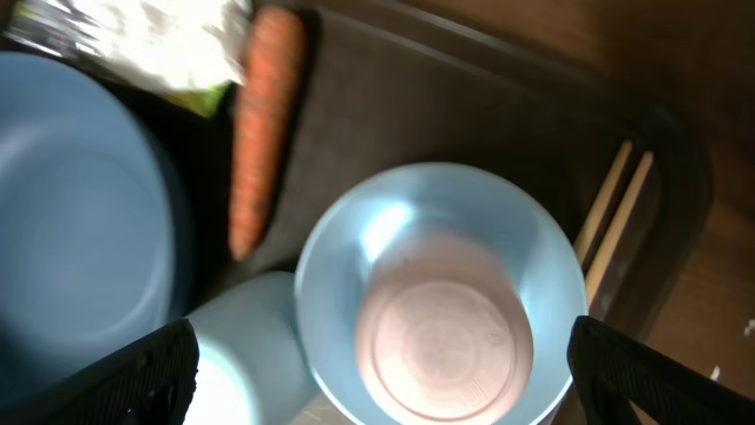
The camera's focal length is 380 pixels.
### Identify the light-blue cup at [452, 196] and give its position relative to the camera as x, y, z in millimeters, using the axes x right, y down, z forward.
(33, -6, 160)

### Locate the silvery-white wrapper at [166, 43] relative to the gripper fingertips. Express the answer as x, y, z in millimeters on the camera axes x right, y down, z forward.
(-113, -127, 113)

